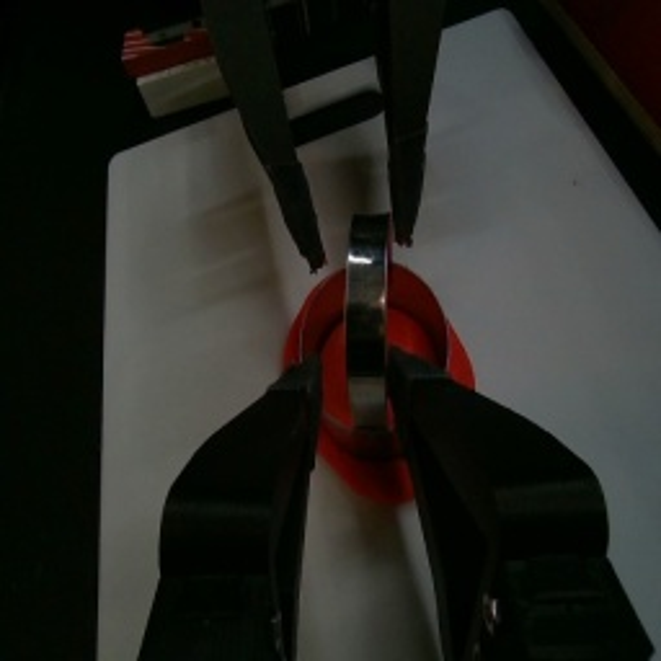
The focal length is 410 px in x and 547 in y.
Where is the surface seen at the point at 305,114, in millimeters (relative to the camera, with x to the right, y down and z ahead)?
(-14, -108, 269)

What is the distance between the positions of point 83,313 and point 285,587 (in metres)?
0.190

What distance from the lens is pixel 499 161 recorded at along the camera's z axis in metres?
0.230

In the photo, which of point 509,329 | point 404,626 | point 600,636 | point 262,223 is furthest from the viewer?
point 262,223

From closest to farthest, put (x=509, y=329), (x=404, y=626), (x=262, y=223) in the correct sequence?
(x=404, y=626)
(x=509, y=329)
(x=262, y=223)

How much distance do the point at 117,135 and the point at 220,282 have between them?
141 mm

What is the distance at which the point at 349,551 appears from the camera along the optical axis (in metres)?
0.162

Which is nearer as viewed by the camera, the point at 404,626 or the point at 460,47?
the point at 404,626

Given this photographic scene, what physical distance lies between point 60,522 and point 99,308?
0.089 meters

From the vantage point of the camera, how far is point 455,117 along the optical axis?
0.249m

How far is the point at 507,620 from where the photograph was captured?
2.63 inches

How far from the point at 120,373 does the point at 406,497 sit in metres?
0.152

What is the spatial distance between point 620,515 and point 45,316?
0.293 meters

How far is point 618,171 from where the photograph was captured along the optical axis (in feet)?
0.709

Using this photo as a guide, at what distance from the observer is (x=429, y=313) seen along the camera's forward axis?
171 millimetres

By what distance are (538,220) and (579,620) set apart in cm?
18.1

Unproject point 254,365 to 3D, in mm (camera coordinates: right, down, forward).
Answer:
(-36, 13, 201)

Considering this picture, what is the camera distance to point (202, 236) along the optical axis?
0.239 meters

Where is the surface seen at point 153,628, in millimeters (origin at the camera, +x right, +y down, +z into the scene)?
(-29, 37, 66)

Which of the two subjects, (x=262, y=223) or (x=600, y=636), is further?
(x=262, y=223)

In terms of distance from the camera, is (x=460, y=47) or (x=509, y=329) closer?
(x=509, y=329)

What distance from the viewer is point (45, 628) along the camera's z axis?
0.544 feet

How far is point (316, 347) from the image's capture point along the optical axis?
180mm
